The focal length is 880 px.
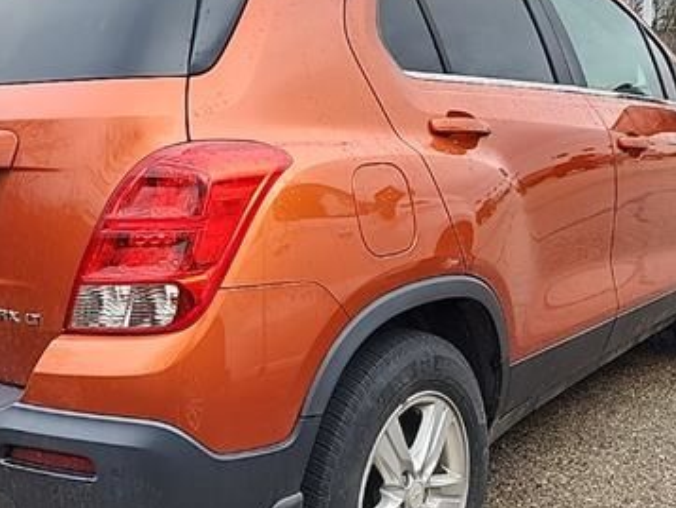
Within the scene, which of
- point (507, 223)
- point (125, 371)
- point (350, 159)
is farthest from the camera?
point (507, 223)

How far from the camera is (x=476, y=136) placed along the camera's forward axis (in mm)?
2345

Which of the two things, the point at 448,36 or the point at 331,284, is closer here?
the point at 331,284

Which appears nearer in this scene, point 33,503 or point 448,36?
point 33,503

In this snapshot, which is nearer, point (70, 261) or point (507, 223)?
point (70, 261)

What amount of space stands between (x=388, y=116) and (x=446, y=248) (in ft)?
1.16

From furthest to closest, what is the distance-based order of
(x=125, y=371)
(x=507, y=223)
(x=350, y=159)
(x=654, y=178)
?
(x=654, y=178)
(x=507, y=223)
(x=350, y=159)
(x=125, y=371)

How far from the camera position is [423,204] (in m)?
2.09

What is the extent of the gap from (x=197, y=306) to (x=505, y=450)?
6.61 feet

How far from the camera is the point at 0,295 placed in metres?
1.78

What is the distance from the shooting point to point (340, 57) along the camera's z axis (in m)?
2.02

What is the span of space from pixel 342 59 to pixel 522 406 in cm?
127

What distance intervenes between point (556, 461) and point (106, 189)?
84.9 inches

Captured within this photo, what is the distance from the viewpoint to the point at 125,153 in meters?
1.68

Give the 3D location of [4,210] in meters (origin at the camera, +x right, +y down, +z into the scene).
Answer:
(-0.70, -0.09, 1.78)

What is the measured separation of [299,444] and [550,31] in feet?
5.97

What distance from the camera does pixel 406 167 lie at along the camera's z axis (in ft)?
6.76

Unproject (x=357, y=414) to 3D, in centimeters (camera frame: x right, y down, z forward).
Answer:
(4, 35, 191)

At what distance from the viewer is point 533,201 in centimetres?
256

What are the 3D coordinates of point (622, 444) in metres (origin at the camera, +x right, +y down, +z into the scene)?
(1.05, 0.71, 3.38)

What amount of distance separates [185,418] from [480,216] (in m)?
1.02

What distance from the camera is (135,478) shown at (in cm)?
160

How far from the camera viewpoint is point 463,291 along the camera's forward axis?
2.24 m
